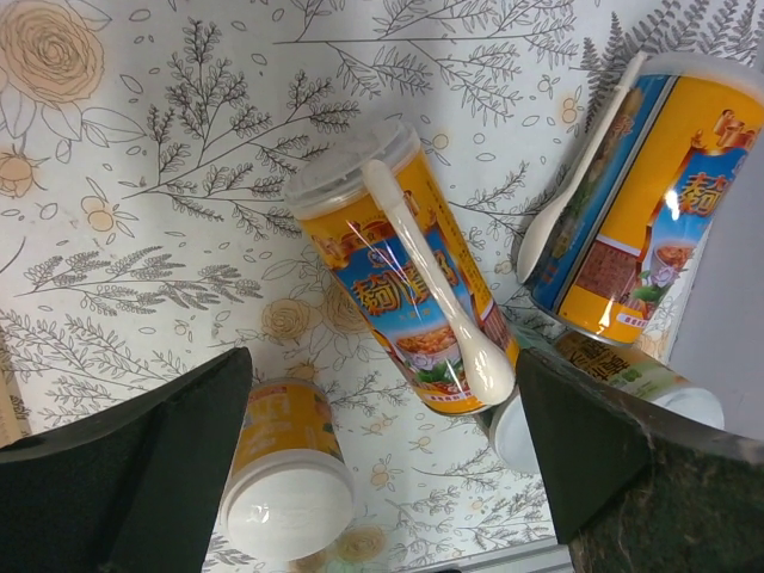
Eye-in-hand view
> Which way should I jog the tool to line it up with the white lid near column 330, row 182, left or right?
Left
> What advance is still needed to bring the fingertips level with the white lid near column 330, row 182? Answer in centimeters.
Roughly 7.0 centimeters
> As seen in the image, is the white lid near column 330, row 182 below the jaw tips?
No
